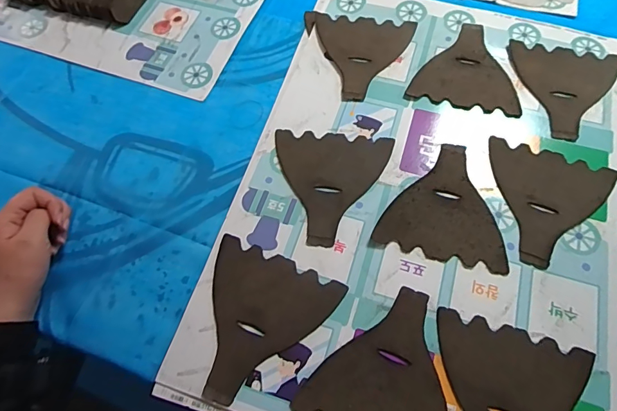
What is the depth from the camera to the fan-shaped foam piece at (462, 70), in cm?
51.4
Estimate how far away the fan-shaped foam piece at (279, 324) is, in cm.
38.6
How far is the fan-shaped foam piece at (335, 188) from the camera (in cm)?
44.9
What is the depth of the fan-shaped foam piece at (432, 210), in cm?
43.3
